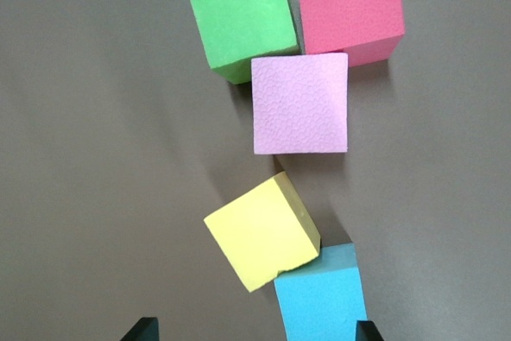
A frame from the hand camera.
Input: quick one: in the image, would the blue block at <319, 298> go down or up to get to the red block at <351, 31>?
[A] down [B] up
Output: [B]
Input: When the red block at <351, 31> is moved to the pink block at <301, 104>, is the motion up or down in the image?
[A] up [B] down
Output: [B]
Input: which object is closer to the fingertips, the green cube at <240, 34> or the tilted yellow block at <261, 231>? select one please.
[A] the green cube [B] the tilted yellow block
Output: [B]
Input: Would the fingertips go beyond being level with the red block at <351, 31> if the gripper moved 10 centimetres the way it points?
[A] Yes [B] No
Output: [A]
